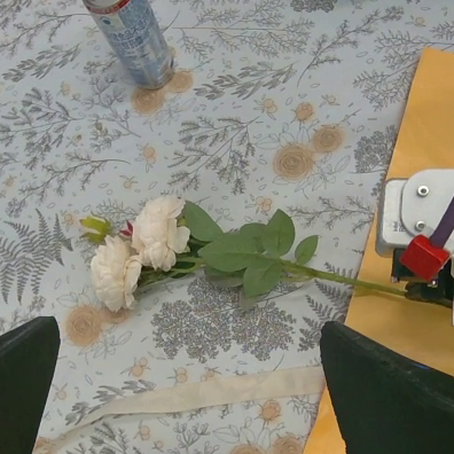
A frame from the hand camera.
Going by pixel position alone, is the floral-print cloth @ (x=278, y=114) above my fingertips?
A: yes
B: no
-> A
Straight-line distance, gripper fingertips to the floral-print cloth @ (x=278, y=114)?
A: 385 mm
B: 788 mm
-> A
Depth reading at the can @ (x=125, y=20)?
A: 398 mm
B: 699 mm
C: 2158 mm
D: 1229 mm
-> A
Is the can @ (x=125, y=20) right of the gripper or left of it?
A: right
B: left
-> B
